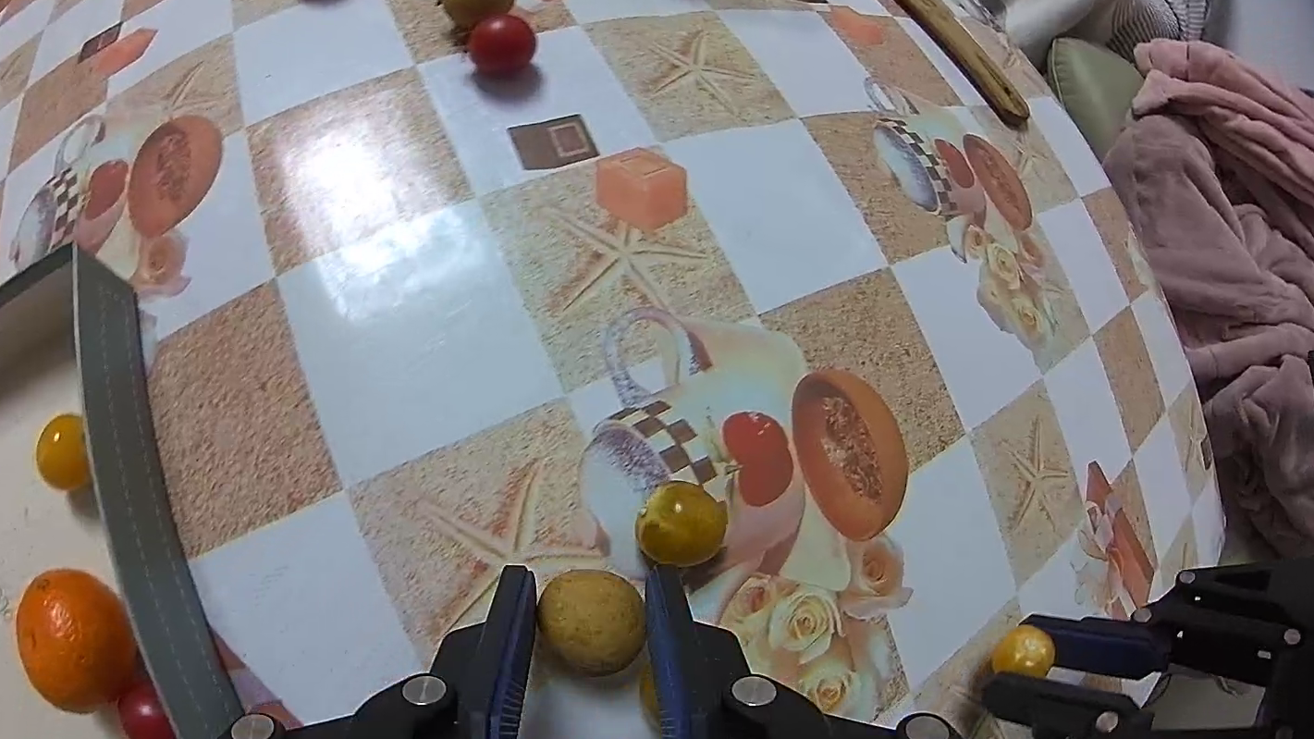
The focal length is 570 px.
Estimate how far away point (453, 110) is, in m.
0.163
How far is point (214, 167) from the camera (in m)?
0.147
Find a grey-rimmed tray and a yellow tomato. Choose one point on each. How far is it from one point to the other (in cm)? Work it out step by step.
Grey-rimmed tray: pixel (122, 498), depth ≈ 10.3 cm
Yellow tomato: pixel (680, 523), depth ≈ 13.3 cm
Difference across the image ≈ 13.5 cm
Depth difference = 13.3 − 10.3 = 3.0 cm
Total distance = √(difference across the image² + depth difference²) = √(13.5² + 3.0²) = 13.8 cm
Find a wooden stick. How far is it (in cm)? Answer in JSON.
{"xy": [918, 6], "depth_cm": 21.3}
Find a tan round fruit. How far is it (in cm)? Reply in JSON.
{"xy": [590, 621], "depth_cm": 11.7}
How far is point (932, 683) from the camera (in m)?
0.155
